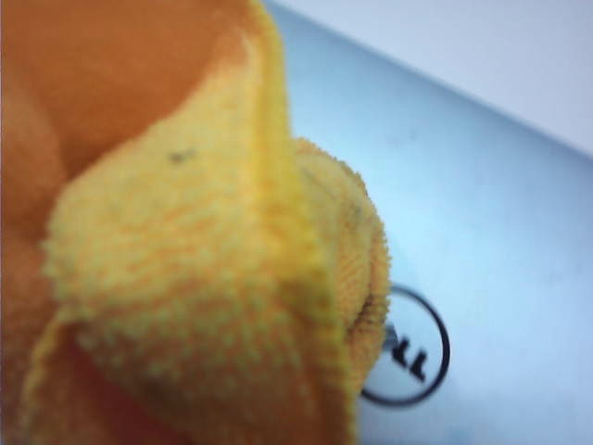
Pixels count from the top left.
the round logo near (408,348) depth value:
14.9 centimetres
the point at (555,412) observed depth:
13.7 centimetres
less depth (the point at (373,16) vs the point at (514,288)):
the point at (514,288)
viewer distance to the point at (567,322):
14.8 centimetres
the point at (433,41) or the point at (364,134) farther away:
the point at (433,41)
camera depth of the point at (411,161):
18.1 centimetres
